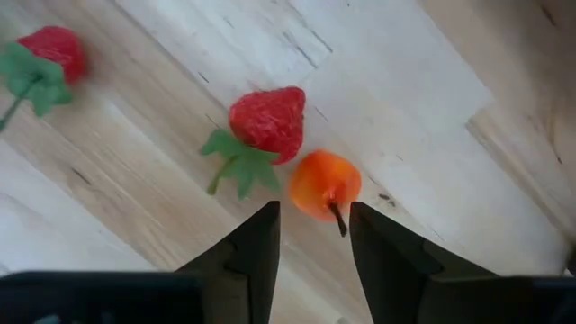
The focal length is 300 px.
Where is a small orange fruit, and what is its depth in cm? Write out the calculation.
Location: (325, 183)
Edge pixels: (310, 216), (346, 159)
Span in the image = √((346 − 310)² + (216 − 159)²) = 67 px
Physical span ≈ 3.0 cm
Distance from the camera = focal length × physical span / span in the image = 300 × 3.0 / 67 = 13.4 cm
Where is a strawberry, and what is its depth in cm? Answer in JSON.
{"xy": [268, 121], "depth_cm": 11.4}
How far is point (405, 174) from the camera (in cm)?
14.5
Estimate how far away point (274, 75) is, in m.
0.134
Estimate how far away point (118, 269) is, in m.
0.139
